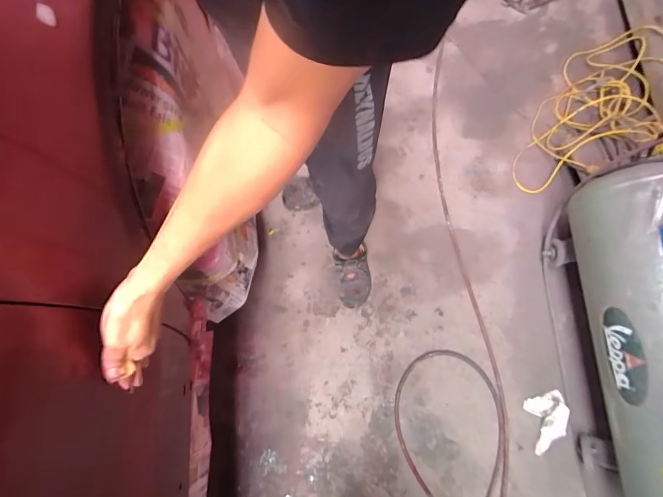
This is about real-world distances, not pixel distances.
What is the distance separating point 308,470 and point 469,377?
1.819 feet

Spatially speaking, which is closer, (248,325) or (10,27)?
(10,27)

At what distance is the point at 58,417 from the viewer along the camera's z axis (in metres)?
0.52

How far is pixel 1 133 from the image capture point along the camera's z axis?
0.34 metres

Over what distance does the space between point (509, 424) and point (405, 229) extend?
680 millimetres

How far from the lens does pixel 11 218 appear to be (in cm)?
33.8

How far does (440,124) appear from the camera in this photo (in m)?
1.41

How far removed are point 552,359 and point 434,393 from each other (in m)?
0.38

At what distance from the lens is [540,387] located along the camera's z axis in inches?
42.89

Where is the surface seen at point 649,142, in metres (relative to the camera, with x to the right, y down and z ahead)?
(0.917, -0.305, 1.034)

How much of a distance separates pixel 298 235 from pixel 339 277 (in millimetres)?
211

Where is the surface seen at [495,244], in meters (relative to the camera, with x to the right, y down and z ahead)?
(0.563, -0.013, 1.229)

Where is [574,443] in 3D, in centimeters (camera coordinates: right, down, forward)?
(69.2, 55.6, 102.3)

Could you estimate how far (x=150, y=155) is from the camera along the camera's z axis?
0.59 meters

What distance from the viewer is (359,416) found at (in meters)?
1.08

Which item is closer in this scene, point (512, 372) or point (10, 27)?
point (10, 27)

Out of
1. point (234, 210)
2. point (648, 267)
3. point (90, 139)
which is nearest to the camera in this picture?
point (234, 210)

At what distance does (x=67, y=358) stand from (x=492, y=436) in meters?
1.09

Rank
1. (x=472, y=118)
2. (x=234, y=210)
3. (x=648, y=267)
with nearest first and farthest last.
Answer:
(x=234, y=210), (x=648, y=267), (x=472, y=118)

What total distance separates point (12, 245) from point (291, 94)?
301mm

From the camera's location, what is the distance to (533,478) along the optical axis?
1.04 m

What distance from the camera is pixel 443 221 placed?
120.2cm

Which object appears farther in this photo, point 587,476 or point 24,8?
point 587,476
